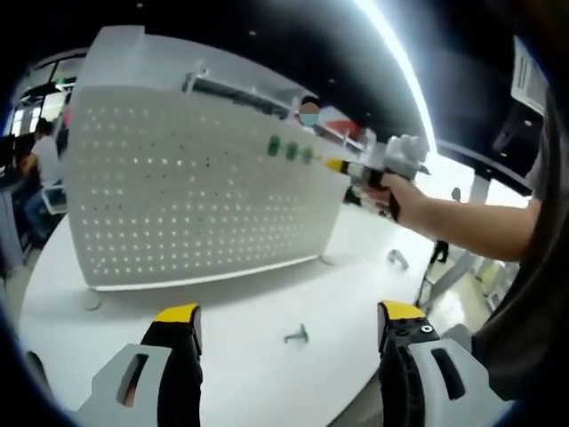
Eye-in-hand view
Along the camera's viewing axis, the counter at 231,342 is 26 cm out.
The depth gap between the point at 396,159 and the farther point at 364,130 is 402 cm.
As far as I can tell, the point at 353,283 is 54 cm from the camera.
The distance from the camera to the point at 328,209 comes out to 58 cm.
Of the point at 276,334 and the point at 276,244, the one nearer the lens is the point at 276,334.
The z-distance from the camera to the point at 268,110 is 279 cm.
From the counter at 231,342 to the point at 396,159 it is 41 cm.
